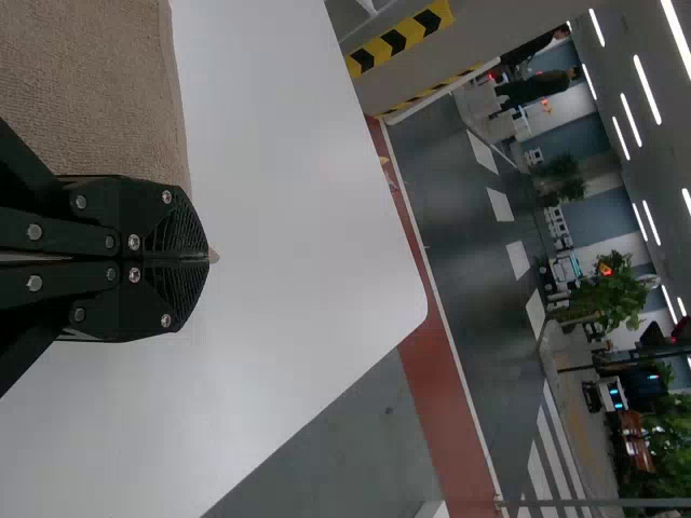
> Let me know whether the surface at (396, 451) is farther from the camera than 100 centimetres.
Yep.
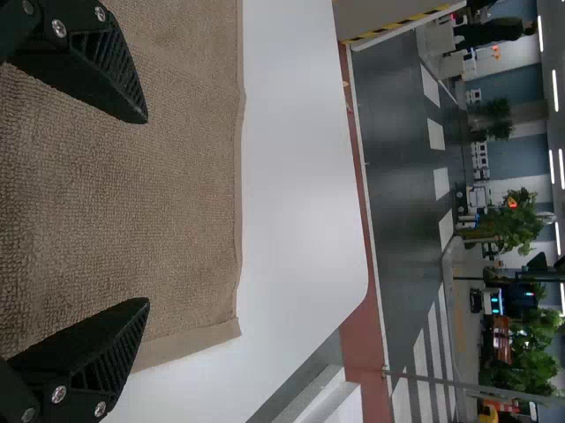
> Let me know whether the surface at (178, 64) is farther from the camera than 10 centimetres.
Yep.
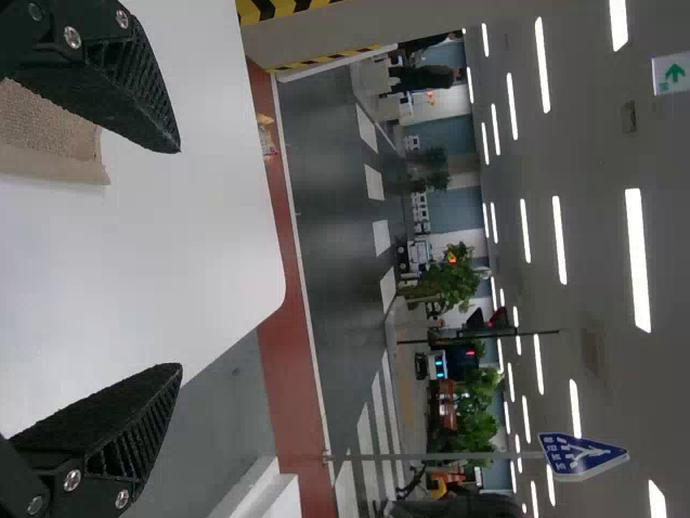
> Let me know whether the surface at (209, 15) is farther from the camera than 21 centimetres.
Yep.
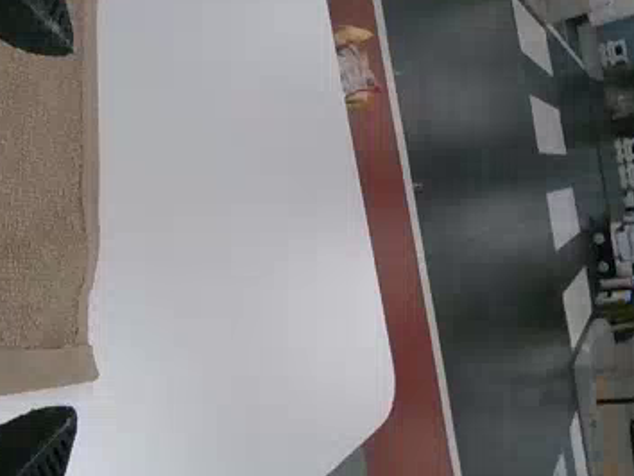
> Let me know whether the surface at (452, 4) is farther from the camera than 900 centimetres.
Nope.
